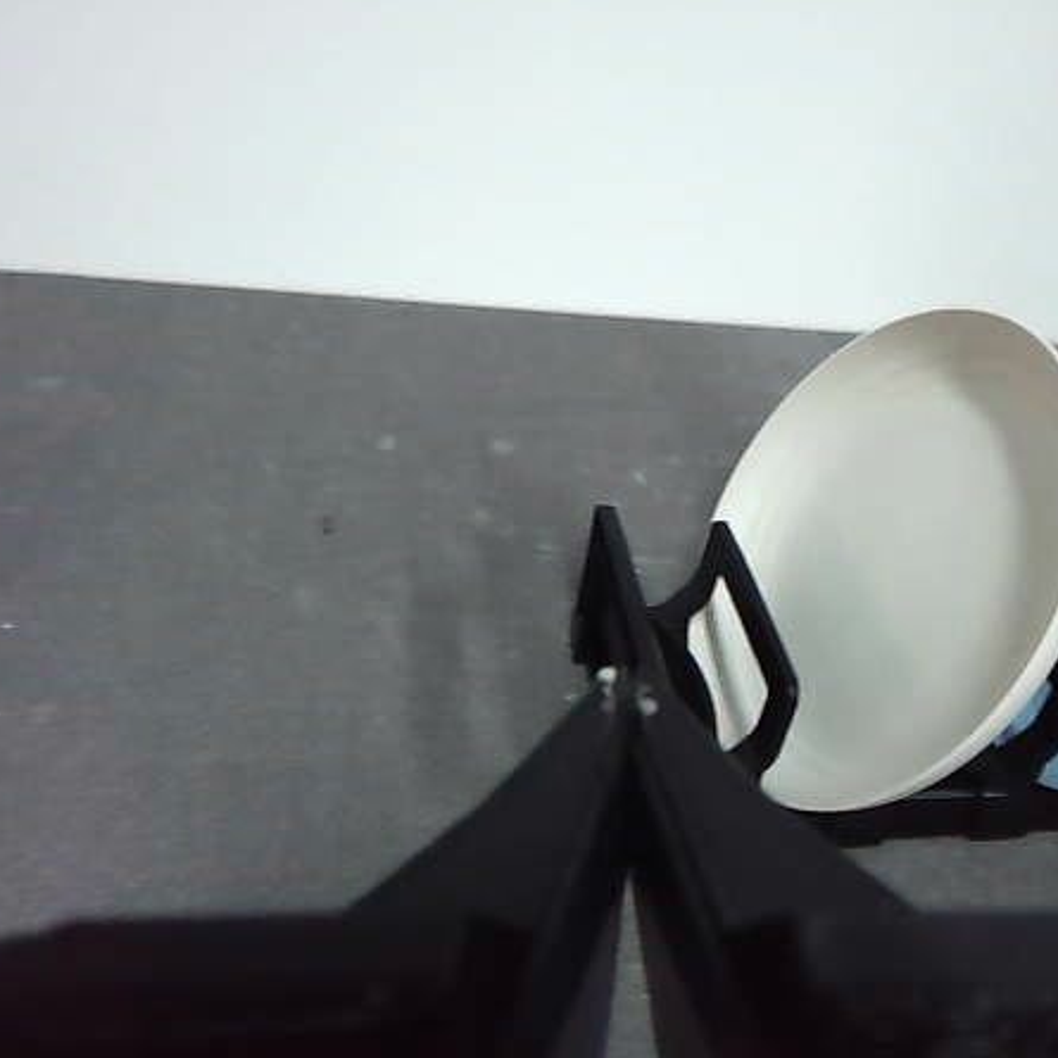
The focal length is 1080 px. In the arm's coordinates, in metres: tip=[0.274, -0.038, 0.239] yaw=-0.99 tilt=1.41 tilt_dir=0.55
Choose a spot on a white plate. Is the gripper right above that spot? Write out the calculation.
White plate: at (918, 555)
Spot straight below the gripper: below the image
Error right in the image ~ 0.136 m
Error up in the image ~ 0.253 m
Image right, in the arm's axes = (cos(yaw), sin(yaw)) = (cos(-0.99), sin(-0.99)) = (0.549, -0.836)
Image up, in the arm's axes = (-sin(yaw), cos(yaw)) = (0.836, 0.549)
Move = error right * image right + error up * image up = 0.136 * (0.549, -0.836) + 0.253 * (0.836, 0.549) = (0.286, 0.025) m
Goal = tip + move = (0.274, -0.038) + (0.286, 0.025) = (0.560, -0.013) m
Distance to move = sqrt(0.286**2 + 0.025**2) = 0.287 m
Lined up (within 0.02 m)? 0.287 >= 0.02, so no
